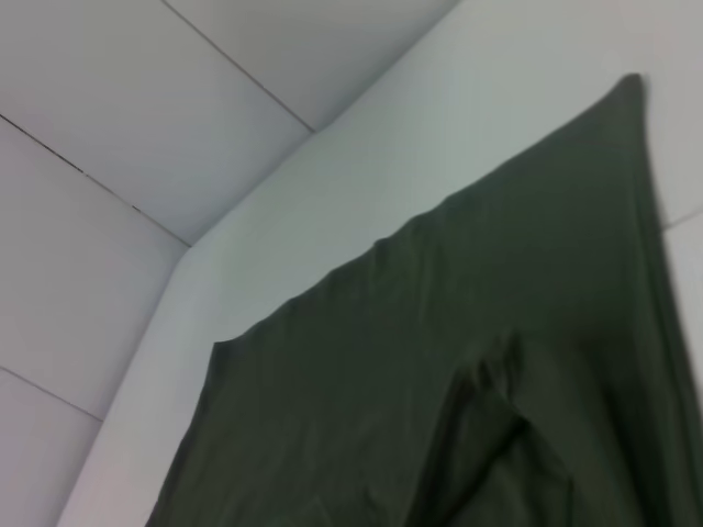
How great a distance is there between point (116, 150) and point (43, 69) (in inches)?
6.42

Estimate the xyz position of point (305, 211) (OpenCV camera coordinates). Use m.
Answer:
(-0.066, -0.069, 0.836)

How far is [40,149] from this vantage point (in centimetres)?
114.4

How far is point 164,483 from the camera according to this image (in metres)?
0.657

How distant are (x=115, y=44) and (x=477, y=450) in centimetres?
87.4

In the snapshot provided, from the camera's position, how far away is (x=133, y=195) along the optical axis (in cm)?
119.6

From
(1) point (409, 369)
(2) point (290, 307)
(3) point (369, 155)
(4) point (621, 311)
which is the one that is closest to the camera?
(4) point (621, 311)

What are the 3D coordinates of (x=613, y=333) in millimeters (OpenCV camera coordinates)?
(126, 33, 332)

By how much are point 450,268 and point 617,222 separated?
137mm

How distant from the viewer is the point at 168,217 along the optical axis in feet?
4.008

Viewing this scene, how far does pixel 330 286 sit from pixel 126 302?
615 mm

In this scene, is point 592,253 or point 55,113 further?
point 55,113

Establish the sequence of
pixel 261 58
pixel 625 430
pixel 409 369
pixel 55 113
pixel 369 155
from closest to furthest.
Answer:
pixel 625 430 → pixel 409 369 → pixel 369 155 → pixel 261 58 → pixel 55 113

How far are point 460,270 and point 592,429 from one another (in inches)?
7.87

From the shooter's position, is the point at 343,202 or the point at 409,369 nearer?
the point at 409,369

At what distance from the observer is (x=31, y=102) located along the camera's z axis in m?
1.090

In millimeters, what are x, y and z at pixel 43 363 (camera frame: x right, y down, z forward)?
(-466, 145, 994)

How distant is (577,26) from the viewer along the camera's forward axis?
0.562 metres

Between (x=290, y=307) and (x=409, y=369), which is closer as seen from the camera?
(x=409, y=369)

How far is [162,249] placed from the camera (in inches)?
48.20

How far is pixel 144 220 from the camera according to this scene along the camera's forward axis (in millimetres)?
1226

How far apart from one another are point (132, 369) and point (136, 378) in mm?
60

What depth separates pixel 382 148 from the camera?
0.750 meters
